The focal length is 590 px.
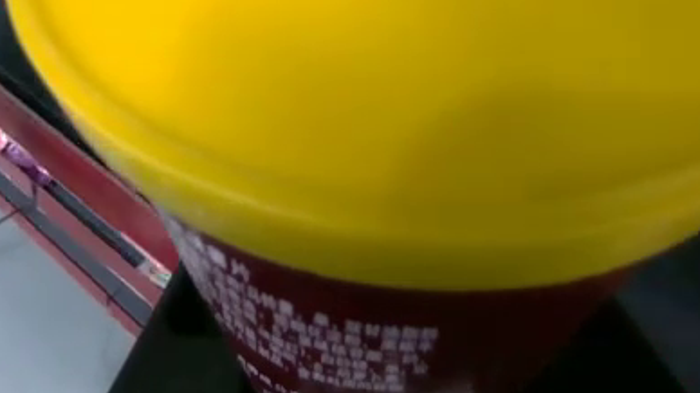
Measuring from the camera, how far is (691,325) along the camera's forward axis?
0.334 metres

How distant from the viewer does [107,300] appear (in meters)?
1.210

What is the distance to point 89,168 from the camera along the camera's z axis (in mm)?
395

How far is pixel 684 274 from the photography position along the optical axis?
0.348 meters

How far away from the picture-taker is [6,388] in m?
1.223

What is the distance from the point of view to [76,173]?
1.332ft

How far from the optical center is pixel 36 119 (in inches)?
16.28

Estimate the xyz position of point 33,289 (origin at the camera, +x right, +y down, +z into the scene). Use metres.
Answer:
(-0.715, 0.211, 1.310)

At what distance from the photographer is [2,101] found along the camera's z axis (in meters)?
0.432

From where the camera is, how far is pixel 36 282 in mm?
1317

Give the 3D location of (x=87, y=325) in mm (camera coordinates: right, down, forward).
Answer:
(-570, 281, 1267)
